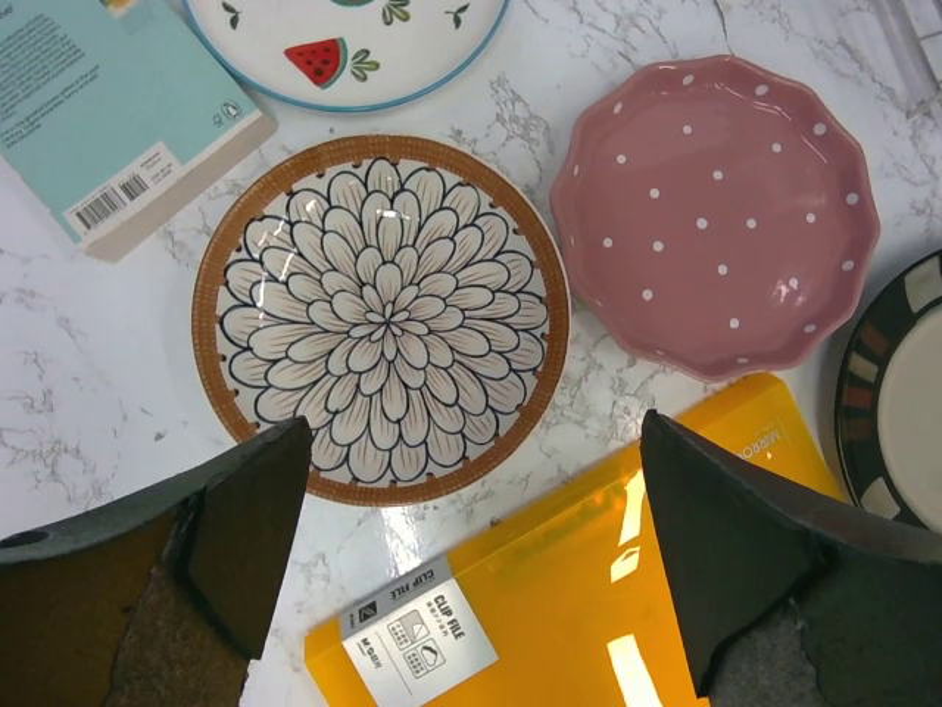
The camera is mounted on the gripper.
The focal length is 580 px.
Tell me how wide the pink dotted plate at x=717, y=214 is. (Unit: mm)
192 mm
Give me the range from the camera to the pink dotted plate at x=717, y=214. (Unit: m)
0.354 m
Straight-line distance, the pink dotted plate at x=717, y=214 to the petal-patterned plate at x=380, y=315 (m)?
0.215 m
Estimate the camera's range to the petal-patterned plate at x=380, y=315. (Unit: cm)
34.0 cm
